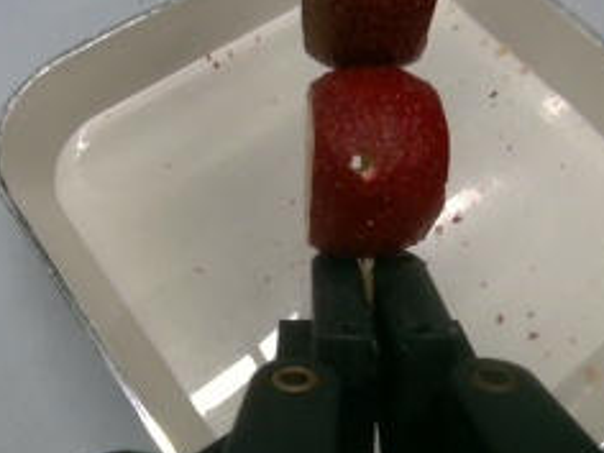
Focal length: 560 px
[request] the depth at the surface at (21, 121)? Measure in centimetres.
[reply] 13.7 cm
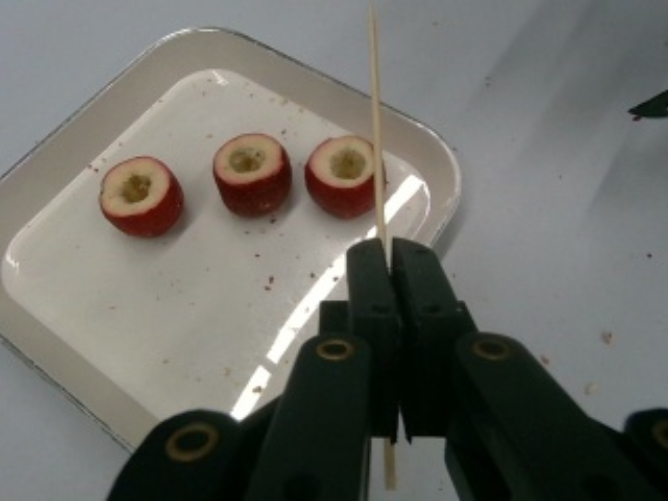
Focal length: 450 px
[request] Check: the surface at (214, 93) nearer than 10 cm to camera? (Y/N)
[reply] N
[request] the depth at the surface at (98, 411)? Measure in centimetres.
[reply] 13.9 cm
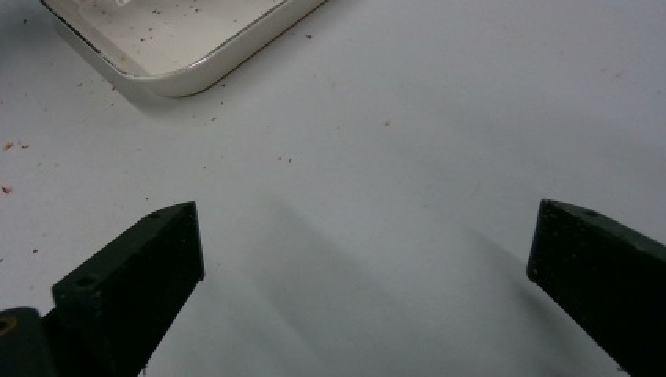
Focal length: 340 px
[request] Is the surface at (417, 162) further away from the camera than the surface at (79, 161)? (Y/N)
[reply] N
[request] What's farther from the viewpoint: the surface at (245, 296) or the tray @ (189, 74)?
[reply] The tray @ (189, 74)
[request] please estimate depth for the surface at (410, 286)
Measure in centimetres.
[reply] 10.7 cm
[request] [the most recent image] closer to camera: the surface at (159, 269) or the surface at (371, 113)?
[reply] The surface at (159, 269)
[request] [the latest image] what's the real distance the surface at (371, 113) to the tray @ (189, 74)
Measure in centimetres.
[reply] 8.1 cm
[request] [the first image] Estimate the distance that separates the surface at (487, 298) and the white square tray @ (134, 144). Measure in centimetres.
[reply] 10.1 cm
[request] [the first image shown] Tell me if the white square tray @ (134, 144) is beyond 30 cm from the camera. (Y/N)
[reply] N
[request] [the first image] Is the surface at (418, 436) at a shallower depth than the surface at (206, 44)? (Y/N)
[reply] Y
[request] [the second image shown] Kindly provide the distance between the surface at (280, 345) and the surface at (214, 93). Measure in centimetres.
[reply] 12.2 cm
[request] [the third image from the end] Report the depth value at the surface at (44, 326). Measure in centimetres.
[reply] 13.2 cm
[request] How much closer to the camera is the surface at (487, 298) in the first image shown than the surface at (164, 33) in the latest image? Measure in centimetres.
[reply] 5.1 cm
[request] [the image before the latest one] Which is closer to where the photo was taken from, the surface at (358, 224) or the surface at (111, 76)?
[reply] The surface at (358, 224)
